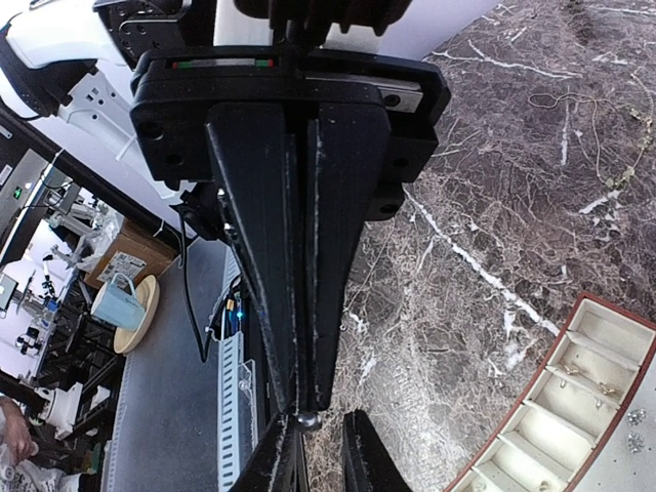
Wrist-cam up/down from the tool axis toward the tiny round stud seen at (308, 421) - up
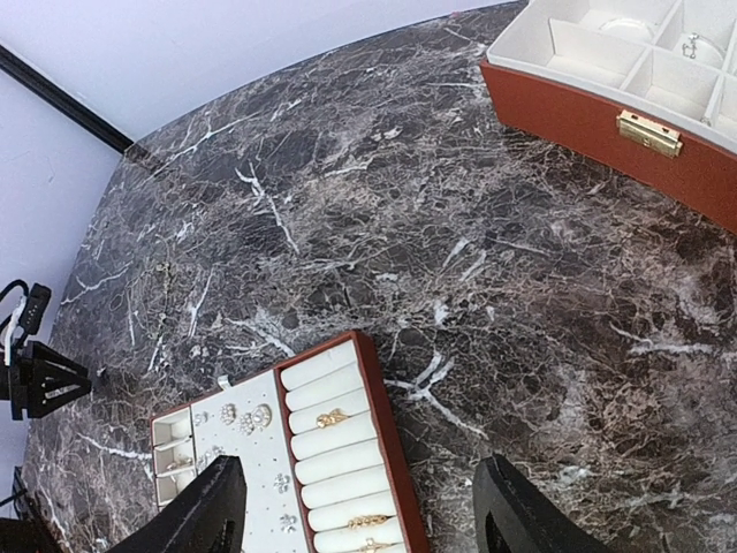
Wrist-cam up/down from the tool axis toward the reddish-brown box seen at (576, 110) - up
